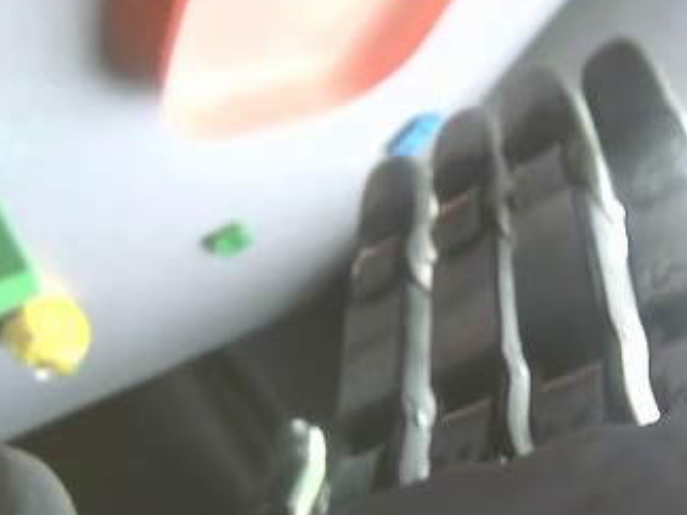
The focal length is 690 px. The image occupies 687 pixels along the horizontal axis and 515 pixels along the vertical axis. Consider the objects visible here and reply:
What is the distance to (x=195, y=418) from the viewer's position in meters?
0.809

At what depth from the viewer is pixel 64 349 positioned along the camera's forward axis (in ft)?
1.462

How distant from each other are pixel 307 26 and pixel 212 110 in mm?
55

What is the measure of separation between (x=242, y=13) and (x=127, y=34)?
45mm

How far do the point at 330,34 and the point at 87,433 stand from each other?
58.5 centimetres

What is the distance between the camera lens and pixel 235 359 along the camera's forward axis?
0.854 metres

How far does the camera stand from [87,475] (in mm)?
752

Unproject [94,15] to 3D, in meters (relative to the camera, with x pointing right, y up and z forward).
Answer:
(-0.081, 0.079, 0.258)

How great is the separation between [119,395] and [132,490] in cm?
10.5

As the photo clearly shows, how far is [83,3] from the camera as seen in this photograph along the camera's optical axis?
0.823 feet

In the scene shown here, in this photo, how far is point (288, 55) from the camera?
33.3cm

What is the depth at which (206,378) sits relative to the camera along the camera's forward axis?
0.833 metres

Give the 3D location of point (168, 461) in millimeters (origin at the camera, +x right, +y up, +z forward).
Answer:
(-193, -226, 781)

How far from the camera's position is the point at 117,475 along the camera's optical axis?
76.0 centimetres

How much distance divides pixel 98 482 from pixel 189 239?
0.401m

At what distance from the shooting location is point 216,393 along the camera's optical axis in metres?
0.830

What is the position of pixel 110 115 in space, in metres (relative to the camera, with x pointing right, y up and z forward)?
(-0.094, 0.057, 0.314)

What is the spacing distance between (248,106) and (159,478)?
0.556 meters
